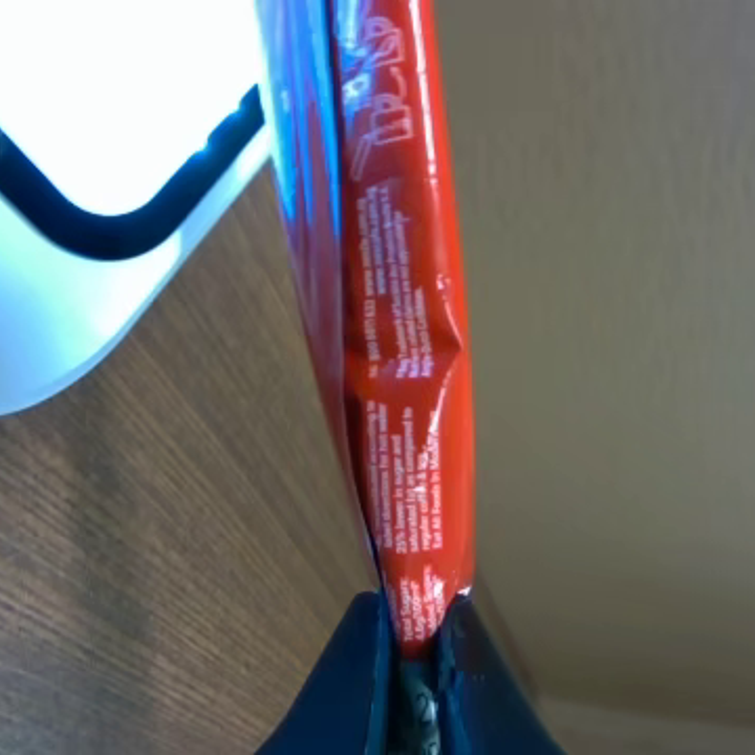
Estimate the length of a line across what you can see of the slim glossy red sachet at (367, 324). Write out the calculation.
Real size ≈ 2.0 cm
Opposite edges: (308, 332), (466, 313)
Size in pixels = √((466 − 308)² + (332 − 313)²) = 159 px
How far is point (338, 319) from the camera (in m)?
0.079
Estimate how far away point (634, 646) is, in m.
0.564
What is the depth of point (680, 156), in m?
0.221
